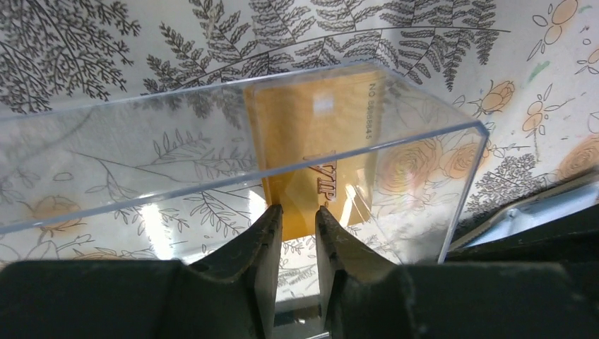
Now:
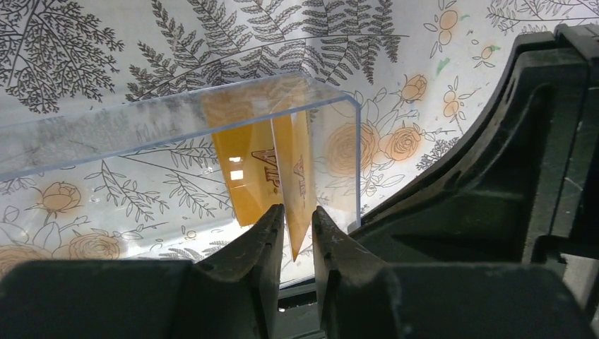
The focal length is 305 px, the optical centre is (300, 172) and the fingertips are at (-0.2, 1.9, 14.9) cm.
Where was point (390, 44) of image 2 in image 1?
[484, 42]
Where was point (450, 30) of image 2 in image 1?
[562, 26]
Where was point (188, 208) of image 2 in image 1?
[212, 227]
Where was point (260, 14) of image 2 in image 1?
out of view
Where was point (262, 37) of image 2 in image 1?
[327, 24]
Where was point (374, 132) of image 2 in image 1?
[437, 147]
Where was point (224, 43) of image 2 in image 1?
[277, 30]
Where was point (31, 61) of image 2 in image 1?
[9, 44]
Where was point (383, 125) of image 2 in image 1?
[449, 139]
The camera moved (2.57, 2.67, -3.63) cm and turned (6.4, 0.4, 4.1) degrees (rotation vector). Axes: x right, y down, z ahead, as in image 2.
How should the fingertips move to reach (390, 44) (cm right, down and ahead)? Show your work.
In image 1: (484, 42)
Lens distortion: small
Without the rotation = (484, 42) rotated by (-6.4, -0.4, -4.1) degrees = (465, 69)
Parallax in x = 465 - 390 = 75 px
Pixels from centre = 465 - 300 = 165 px
Depth = (focal length × move right - pixels from centre × move ahead) / parallax = (305 × 2.57 - 165 × (-3.63)) / 75 = (783.85 - (-598.95)) / 75 = 1382.8 / 75 = 18.4 cm
Right of the camera = (x - centre x) × depth / focal length = (390 - 300) × 18.4 / 305 = 5.4 cm
Down from the camera = (y - centre y) × depth / focal length = (44 - 172) × 18.4 / 305 = -7.7 cm
From the fingertips = (right, down, depth) - fingertips = (5.4, -7.7, 18.4) - (-0.2, 1.9, 14.9) = (5.6, -9.6, 3.5) cm
Between the fingers? no
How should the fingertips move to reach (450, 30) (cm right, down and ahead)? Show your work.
In image 1: (562, 26)
Lens distortion: small
Without the rotation = (562, 26) rotated by (-6.4, -0.4, -4.1) degrees = (537, 50)
Parallax in x = 537 - 450 = 87 px
Pixels from centre = 537 - 300 = 237 px
Depth = (focal length × move right - pixels from centre × move ahead) / parallax = (305 × 2.57 - 237 × (-3.63)) / 87 = (783.85 - (-860.31)) / 87 = 1644.16 / 87 = 18.9 cm
Right of the camera = (x - centre x) × depth / focal length = (450 - 300) × 18.9 / 305 = 9.3 cm
Down from the camera = (y - centre y) × depth / focal length = (30 - 172) × 18.9 / 305 = -8.8 cm
From the fingertips = (right, down, depth) - fingertips = (9.3, -8.8, 18.9) - (-0.2, 1.9, 14.9) = (9.5, -10.7, 4.0) cm
Between the fingers? no
